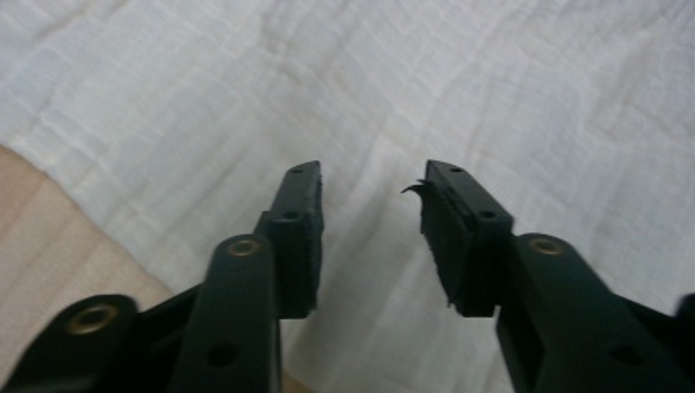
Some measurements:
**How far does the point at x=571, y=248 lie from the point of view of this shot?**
Measured from the camera, the point at x=571, y=248 is 7.1 centimeters away.

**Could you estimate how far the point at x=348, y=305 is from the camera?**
The camera depth at the point at x=348, y=305 is 11.2 centimeters.

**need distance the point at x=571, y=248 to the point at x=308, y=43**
The straight-line distance between the point at x=571, y=248 and the point at x=308, y=43 is 11.1 centimeters.

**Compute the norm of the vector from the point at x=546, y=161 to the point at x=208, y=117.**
The straight-line distance between the point at x=546, y=161 and the point at x=208, y=117 is 12.5 centimeters.

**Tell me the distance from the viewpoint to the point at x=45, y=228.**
The point at x=45, y=228 has a depth from the camera of 10.6 centimeters.

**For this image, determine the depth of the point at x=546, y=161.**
From the viewpoint of this photo, the point at x=546, y=161 is 13.6 centimeters away.

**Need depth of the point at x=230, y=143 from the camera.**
The z-distance from the camera to the point at x=230, y=143 is 12.0 centimeters.

